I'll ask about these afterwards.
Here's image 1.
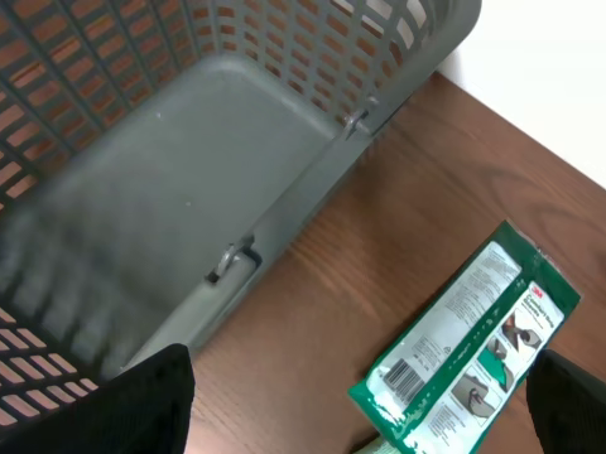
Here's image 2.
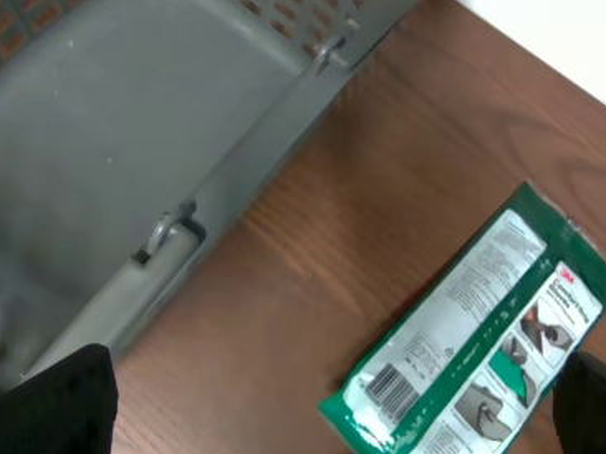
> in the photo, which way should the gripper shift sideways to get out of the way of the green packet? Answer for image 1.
left
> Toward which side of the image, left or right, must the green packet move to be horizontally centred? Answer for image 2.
left
